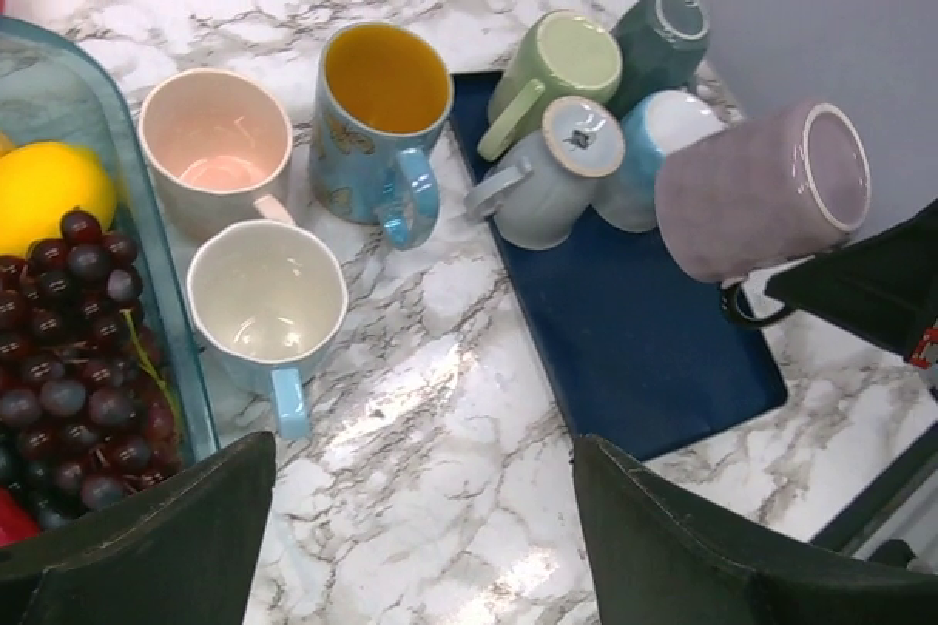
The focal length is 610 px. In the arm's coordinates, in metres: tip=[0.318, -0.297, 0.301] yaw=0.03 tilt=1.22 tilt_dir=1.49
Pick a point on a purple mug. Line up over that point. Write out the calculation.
Purple mug: pixel (769, 193)
Spot straight below the gripper: (316, 528)
Gap right in the picture ≈ 0.204 m
Gap up in the picture ≈ 0.159 m
Picture right, in the arm's axes = (cos(yaw), sin(yaw)) = (cos(0.03), sin(0.03)) = (1.000, 0.030)
Picture up, in the arm's axes = (-sin(yaw), cos(yaw)) = (-0.030, 1.000)
Move = gap right · picture right + gap up · picture up = 0.204 · (1.000, 0.030) + 0.159 · (-0.030, 1.000) = (0.199, 0.165) m
Target = tip + move = (0.318, -0.297) + (0.199, 0.165) = (0.517, -0.132) m
Length of the move = √(0.199² + 0.165²) = 0.259 m
Lined up before the move (within 0.02 m)? 0.259 ≥ 0.02, so no
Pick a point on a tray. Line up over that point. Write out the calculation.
Tray: pixel (651, 372)
Spot straight below the gripper: (316, 528)
Gap right in the picture ≈ 0.266 m
Gap up in the picture ≈ 0.131 m
Picture right, in the arm's axes = (cos(yaw), sin(yaw)) = (cos(0.03), sin(0.03)) = (1.000, 0.030)
Picture up, in the arm's axes = (-sin(yaw), cos(yaw)) = (-0.030, 1.000)
Move = gap right · picture right + gap up · picture up = 0.266 · (1.000, 0.030) + 0.131 · (-0.030, 1.000) = (0.262, 0.139) m
Target = tip + move = (0.318, -0.297) + (0.262, 0.139) = (0.580, -0.158) m
Length of the move = √(0.262² + 0.139²) = 0.297 m
Lined up before the move (within 0.02 m)? 0.297 ≥ 0.02, so no
